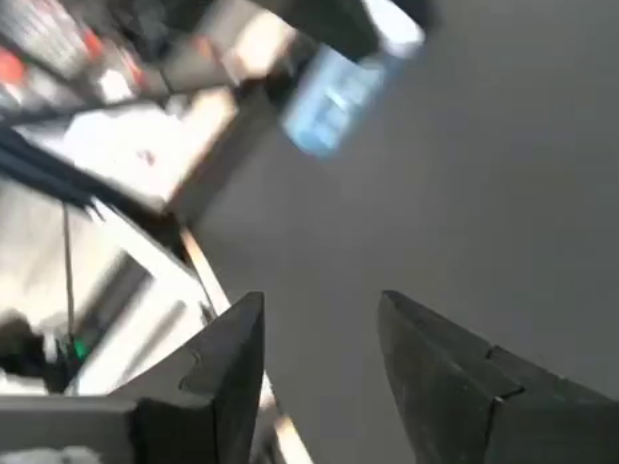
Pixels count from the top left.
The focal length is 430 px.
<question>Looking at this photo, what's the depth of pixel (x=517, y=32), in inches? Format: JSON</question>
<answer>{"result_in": 12.3}</answer>
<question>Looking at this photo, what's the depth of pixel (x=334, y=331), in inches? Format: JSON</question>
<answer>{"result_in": 12.3}</answer>
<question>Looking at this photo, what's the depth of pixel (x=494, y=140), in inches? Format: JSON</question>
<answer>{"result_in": 11.4}</answer>
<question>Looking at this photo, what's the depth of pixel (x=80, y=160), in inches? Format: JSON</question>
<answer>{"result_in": 16.9}</answer>
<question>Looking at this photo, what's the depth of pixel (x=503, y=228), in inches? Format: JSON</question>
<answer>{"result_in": 10.4}</answer>
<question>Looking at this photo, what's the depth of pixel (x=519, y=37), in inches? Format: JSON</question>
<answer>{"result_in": 12.1}</answer>
